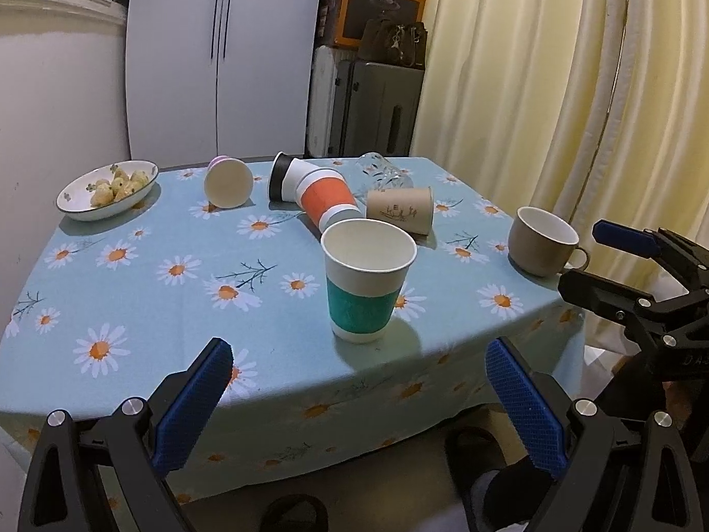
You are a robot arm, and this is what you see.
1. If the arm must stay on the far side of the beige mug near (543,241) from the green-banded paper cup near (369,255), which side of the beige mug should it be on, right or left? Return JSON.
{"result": "right"}
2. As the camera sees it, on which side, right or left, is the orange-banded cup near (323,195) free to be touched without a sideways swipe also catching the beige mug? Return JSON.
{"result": "left"}
